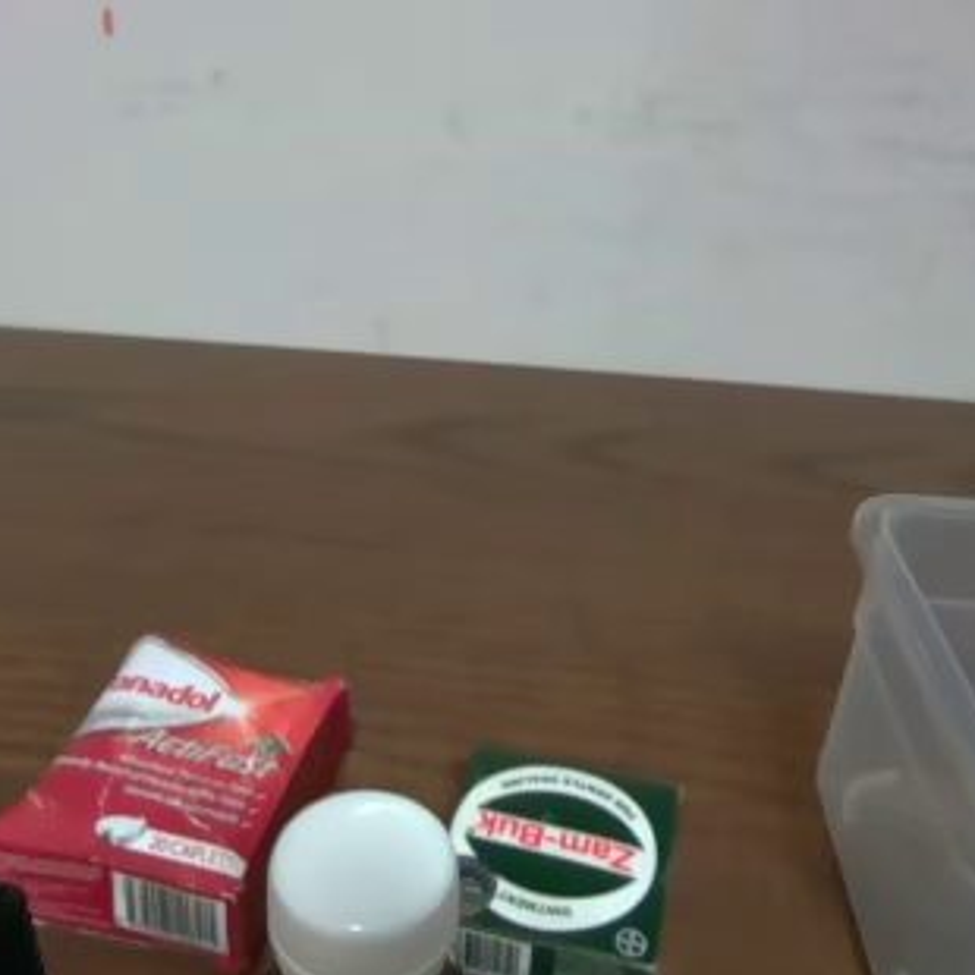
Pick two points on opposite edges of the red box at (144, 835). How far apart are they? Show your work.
Actual span ≈ 8.2 cm
Endpoints: (101, 935), (220, 661)
Span in pixels = √((220 − 101)² + (935 − 661)²) = 299 px
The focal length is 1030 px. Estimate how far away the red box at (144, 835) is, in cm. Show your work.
Depth = focal length × actual span ÷ span in pixels = 1030 × 8.2 ÷ 299 = 28.2 cm
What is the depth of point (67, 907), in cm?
26.4
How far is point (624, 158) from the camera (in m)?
0.544
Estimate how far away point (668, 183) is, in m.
0.551
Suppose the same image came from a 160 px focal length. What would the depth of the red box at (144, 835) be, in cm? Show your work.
Depth = focal length × actual span ÷ span in pixels = 160 × 8.2 ÷ 299 = 4.4 cm
